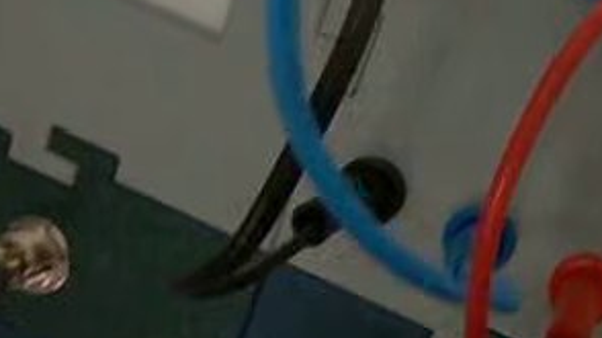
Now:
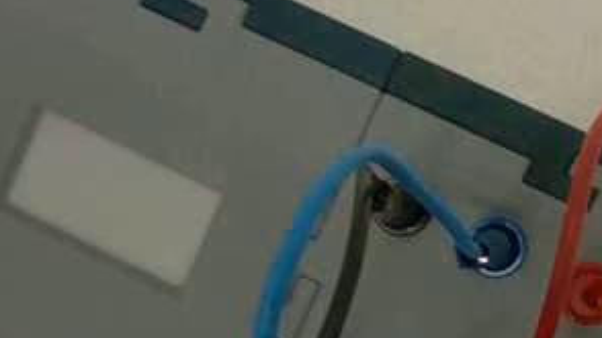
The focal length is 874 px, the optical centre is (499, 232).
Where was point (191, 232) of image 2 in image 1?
out of view
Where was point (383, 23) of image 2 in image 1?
out of view
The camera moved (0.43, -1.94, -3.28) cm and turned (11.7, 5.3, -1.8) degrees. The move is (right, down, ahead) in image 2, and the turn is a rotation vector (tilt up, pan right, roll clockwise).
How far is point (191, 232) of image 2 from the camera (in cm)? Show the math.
Match in image 1: out of view, so can't triangulate
Depth by eye ≈ 20.0 cm
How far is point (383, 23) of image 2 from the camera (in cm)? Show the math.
Match in image 1: out of view, so can't triangulate
Depth by eye ≈ 28.2 cm
